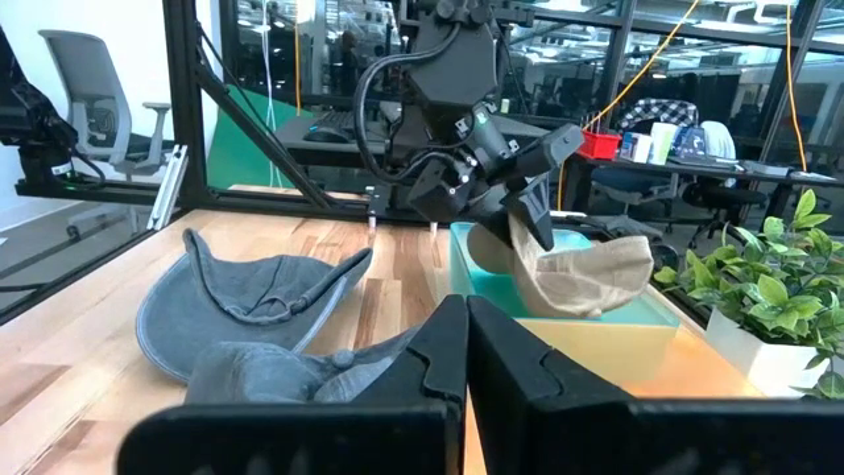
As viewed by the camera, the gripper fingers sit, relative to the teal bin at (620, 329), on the left.
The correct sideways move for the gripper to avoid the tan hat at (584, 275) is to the left.
